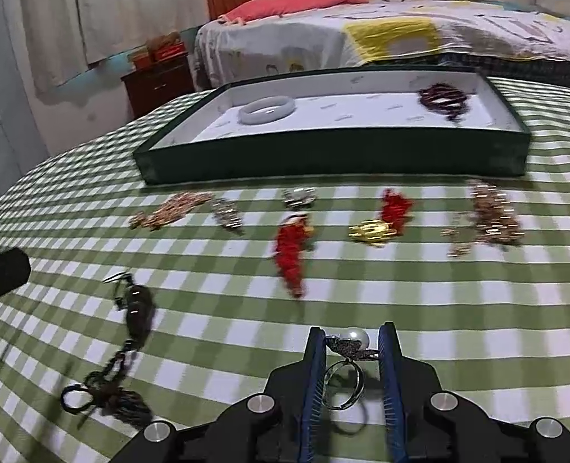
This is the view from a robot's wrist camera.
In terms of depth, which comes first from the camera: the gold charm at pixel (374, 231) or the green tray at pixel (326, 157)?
The gold charm is closer to the camera.

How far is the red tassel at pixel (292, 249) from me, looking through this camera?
It's 181 mm away.

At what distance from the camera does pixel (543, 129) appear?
258 mm or so.

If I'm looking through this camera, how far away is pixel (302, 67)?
Pixel (302, 67) sits about 757 mm away.

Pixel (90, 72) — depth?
Estimated at 2056 mm.

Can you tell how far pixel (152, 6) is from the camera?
Pixel (152, 6) sits about 1934 mm away.

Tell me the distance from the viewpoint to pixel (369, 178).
Depth: 237 mm.

